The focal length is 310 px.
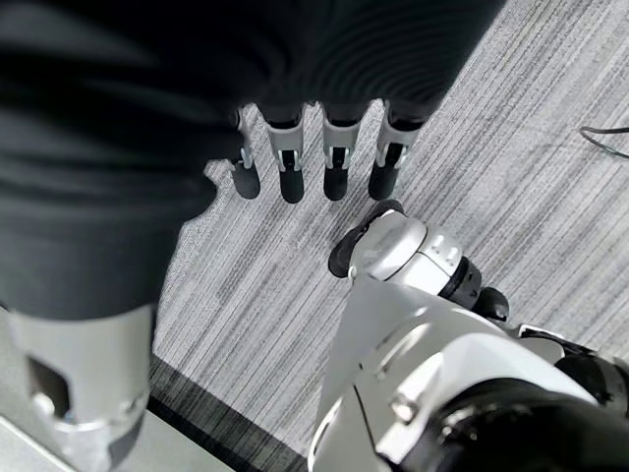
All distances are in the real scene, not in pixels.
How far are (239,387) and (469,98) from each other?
2.318ft

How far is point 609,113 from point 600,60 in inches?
3.53

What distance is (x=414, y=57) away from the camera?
68 mm

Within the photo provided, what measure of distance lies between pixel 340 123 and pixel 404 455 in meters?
0.13

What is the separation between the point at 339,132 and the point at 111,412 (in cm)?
14.3

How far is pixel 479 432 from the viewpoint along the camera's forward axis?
92 millimetres

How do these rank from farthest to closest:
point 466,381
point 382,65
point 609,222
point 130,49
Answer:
point 609,222
point 466,381
point 382,65
point 130,49

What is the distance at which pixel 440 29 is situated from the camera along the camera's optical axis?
6.2 cm

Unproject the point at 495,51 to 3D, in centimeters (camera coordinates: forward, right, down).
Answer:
(52.9, 33.4, -33.9)

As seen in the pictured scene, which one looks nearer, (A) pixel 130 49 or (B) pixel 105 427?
(A) pixel 130 49

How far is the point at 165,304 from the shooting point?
0.65 metres

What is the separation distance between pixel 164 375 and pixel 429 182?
2.219 feet

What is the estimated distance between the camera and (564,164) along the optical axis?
537 mm

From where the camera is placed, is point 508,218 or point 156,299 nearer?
point 156,299

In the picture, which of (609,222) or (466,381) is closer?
(466,381)

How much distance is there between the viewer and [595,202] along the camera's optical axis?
0.54 meters

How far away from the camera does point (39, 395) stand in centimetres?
6.7

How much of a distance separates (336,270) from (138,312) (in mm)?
509

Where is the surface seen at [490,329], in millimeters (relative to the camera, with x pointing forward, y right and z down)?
(129, 79, 33)

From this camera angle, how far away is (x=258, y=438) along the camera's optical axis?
67.7cm

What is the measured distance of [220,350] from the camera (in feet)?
2.14

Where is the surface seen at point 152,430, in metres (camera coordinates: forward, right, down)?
(0.648, -0.307, 0.374)

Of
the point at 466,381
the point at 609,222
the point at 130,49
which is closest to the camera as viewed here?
the point at 130,49
